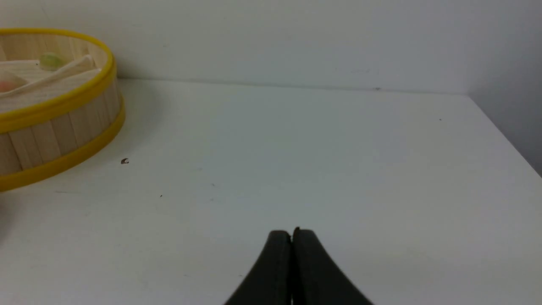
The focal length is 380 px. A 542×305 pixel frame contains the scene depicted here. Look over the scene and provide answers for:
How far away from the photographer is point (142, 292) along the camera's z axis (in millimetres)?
269

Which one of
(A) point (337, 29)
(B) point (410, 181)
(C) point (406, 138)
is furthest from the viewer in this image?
(A) point (337, 29)

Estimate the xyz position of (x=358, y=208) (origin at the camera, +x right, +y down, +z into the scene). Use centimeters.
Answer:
(7.0, 4.3, 33.9)

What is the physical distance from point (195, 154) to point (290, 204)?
0.123m

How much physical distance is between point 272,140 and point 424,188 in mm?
165

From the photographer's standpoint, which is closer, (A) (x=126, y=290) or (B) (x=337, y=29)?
(A) (x=126, y=290)

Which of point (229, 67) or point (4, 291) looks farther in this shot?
point (229, 67)

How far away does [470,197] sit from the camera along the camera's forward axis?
353 mm

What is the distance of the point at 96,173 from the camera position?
376 millimetres

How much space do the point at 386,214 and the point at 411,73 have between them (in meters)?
0.262

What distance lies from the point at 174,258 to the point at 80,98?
18.1cm

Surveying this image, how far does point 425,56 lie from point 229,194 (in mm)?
326

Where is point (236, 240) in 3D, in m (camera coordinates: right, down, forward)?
(-0.034, 0.065, 0.307)

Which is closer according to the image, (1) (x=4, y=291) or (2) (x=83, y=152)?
(1) (x=4, y=291)

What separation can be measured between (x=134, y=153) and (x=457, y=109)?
1.281 feet

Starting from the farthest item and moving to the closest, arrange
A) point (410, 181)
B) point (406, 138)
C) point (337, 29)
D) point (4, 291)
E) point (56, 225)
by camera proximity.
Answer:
point (337, 29) → point (406, 138) → point (410, 181) → point (56, 225) → point (4, 291)

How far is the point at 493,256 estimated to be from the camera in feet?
0.975

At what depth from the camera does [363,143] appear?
42.3cm

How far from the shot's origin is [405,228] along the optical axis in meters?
0.320

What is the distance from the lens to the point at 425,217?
33.2cm

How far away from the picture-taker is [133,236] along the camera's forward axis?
1.020 ft

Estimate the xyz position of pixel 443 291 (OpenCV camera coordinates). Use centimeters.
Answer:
(11.6, 9.3, 27.2)

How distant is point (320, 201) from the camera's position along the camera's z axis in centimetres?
34.5
